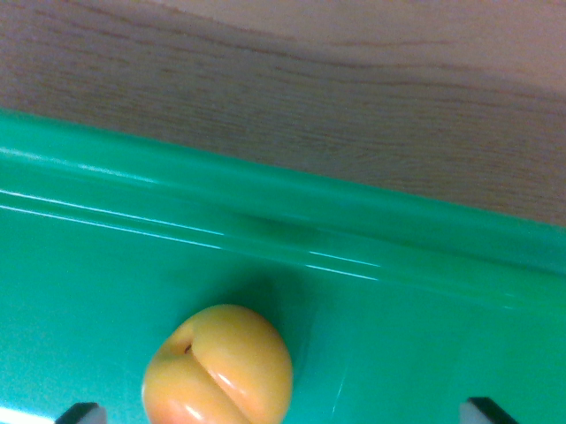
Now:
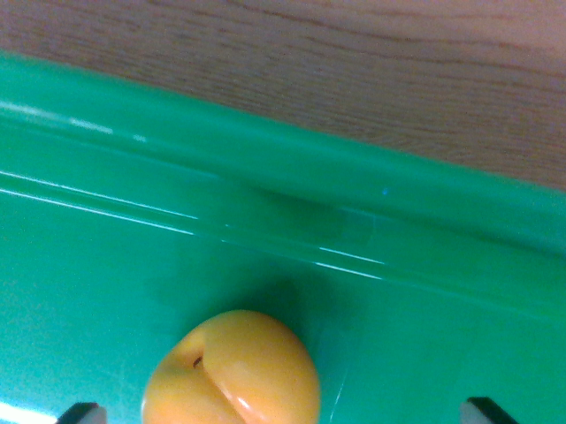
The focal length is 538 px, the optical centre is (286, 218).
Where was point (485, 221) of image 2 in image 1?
[387, 229]
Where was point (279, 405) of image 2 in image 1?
[256, 381]
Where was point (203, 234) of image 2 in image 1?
[191, 240]
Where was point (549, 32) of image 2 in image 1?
[485, 54]
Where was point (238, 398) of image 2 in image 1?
[221, 377]
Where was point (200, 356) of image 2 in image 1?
[190, 344]
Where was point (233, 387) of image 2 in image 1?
[217, 368]
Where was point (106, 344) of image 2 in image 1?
[110, 339]
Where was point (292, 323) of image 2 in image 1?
[270, 315]
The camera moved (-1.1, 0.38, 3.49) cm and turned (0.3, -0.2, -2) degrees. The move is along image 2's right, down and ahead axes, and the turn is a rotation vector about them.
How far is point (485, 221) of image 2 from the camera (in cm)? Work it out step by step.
Same point in image 1: (387, 229)
Lens distortion: small
Without the rotation = (387, 229) rotated by (-0.3, 0.2, 2) degrees = (388, 235)
Parallax in x = 388 - 485 = -97 px
Pixels from centre = 388 - 286 = 102 px
Depth = (focal length * move right - pixels from centre * move ahead) / parallax = (538 * (-1.1) - 102 * 3.49) / (-97) = (-591.8 - 355.98) / (-97) = -947.78 / (-97) = 9.8 cm
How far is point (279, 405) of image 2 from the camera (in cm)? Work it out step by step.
Same point in image 1: (256, 381)
Lens distortion: small
Without the rotation = (256, 381) rotated by (-0.3, 0.2, 2) degrees = (252, 383)
Parallax in x = 252 - 279 = -27 px
Pixels from centre = 252 - 286 = -34 px
Depth = (focal length * move right - pixels from centre * move ahead) / parallax = (538 * (-1.1) - (-34) * 3.49) / (-27) = (-591.8 - (-118.66)) / (-27) = -473.14 / (-27) = 17.5 cm
